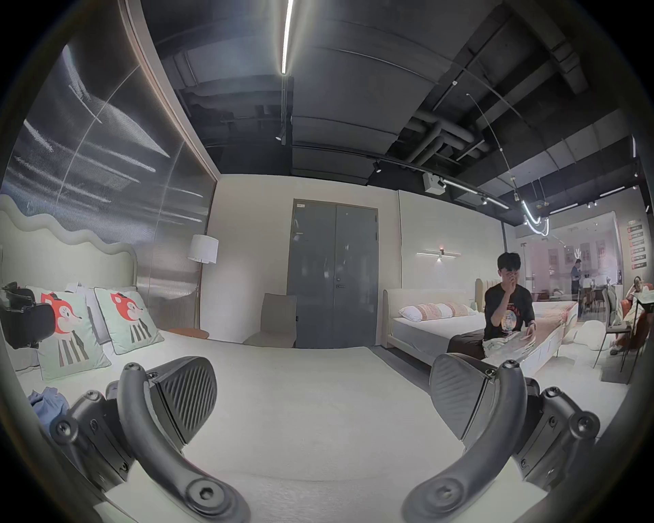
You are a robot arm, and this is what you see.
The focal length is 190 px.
**how far away is the surface at 208,203 from the surface at 353,238**
about 2.44 meters

**how far away is the surface at 475,299 from the surface at 379,231**
about 2.66 meters

**how far away is the surface at 380,265 from the surface at 206,333**
about 2.66 meters

**Looking from the camera, how much further away is the surface at 206,333 than the surface at 273,364?**
about 0.70 meters

**Is the surface at 380,265 at less than 1.7 meters from the camera?**
no

**How far away from the viewer does the surface at 475,299 sit?**
about 3.34 meters

